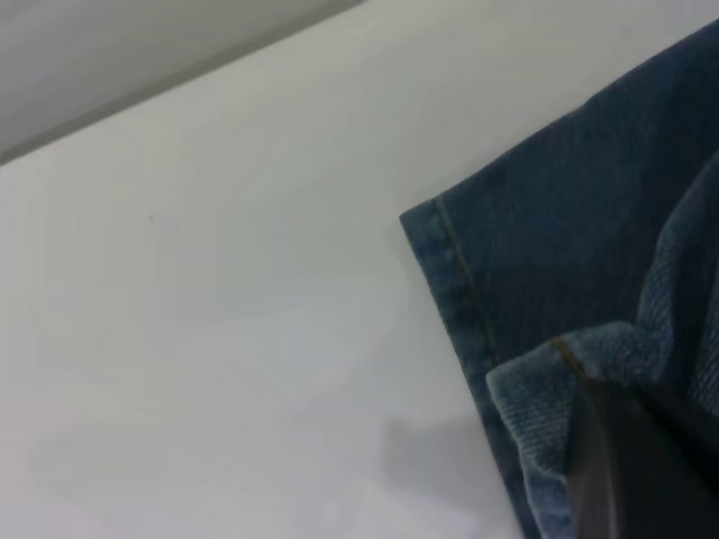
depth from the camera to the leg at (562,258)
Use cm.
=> about 26.7 cm
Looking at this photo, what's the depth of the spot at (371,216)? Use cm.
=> about 29.8 cm
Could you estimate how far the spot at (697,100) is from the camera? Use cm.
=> about 26.1 cm
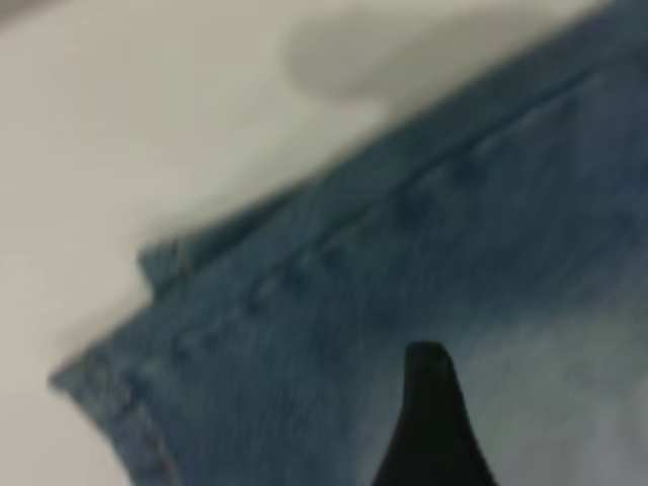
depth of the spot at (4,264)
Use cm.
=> about 23.6 cm
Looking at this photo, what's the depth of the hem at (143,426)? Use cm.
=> about 23.8 cm
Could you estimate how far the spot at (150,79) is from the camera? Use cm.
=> about 22.0 cm
